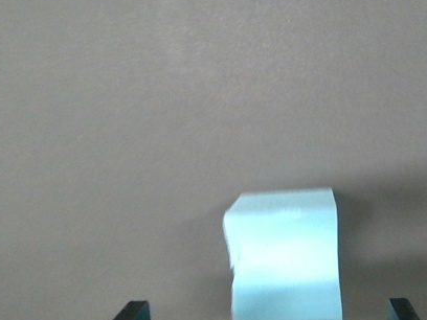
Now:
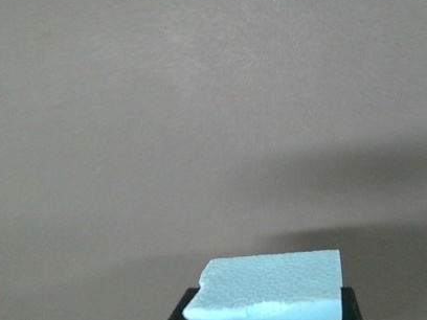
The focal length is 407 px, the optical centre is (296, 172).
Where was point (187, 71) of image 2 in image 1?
[176, 34]
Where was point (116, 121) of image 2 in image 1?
[103, 85]
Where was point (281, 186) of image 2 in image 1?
[269, 152]
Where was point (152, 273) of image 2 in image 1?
[136, 243]
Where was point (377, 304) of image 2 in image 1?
[368, 278]
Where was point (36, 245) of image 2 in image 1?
[17, 212]
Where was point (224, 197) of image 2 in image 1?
[211, 163]
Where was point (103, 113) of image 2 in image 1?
[90, 76]
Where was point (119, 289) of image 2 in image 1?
[102, 259]
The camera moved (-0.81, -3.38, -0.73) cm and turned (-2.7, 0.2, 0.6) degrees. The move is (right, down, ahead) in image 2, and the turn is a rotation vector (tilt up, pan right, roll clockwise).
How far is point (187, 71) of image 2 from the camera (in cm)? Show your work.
In image 1: (176, 34)
Lens distortion: small
Corrected for the turn = (176, 34) rotated by (2.7, -0.2, -0.6) degrees = (171, 13)
Parallax in y = 13 - 71 = -58 px
Pixels from centre = 13 - 172 = -159 px
Depth = (focal length × move down - pixels from centre × move ahead) / parallax = (407 × (-3.38) - (-159) × (-0.73)) / (-58) = (-1375.66 - 116.07) / (-58) = -1491.73 / (-58) = 25.7 cm
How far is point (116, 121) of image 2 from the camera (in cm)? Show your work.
In image 1: (103, 85)
Lens distortion: small
Corrected for the turn = (103, 85) rotated by (2.7, -0.2, -0.6) degrees = (98, 67)
Parallax in y = 67 - 121 = -54 px
Pixels from centre = 67 - 172 = -105 px
Depth = (focal length × move down - pixels from centre × move ahead) / parallax = (407 × (-3.38) - (-105) × (-0.73)) / (-54) = (-1375.66 - 76.65) / (-54) = -1452.31 / (-54) = 26.9 cm
